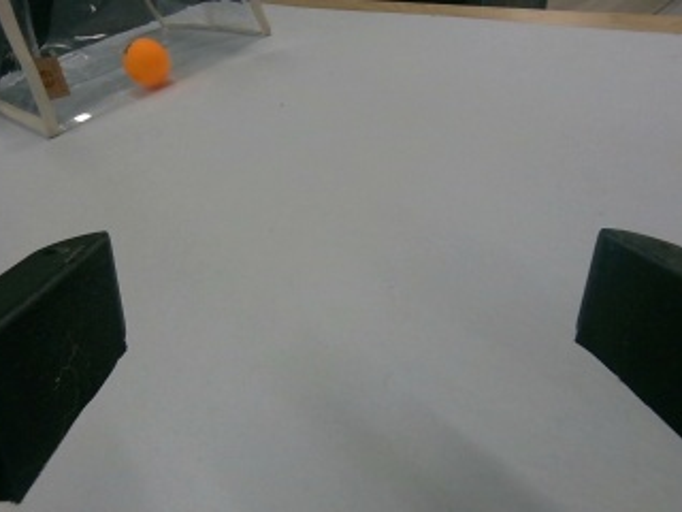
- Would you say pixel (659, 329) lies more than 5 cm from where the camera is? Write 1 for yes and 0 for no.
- 1
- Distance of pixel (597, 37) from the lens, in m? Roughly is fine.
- 0.35 m.
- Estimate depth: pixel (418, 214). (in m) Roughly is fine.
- 0.22 m.
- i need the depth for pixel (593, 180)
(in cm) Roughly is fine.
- 22 cm.
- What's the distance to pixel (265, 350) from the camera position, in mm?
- 174 mm.
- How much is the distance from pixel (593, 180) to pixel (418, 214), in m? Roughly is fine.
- 0.08 m.
